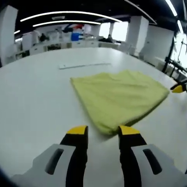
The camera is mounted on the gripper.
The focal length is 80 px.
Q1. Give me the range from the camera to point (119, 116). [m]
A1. around 0.169 m

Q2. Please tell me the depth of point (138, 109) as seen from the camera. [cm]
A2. around 18.7 cm

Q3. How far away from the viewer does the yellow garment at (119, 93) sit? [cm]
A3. around 23.0 cm

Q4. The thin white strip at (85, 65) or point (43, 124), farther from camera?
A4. the thin white strip at (85, 65)

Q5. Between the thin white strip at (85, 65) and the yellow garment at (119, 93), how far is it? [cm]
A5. around 24.6 cm

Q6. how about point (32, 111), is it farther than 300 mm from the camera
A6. no

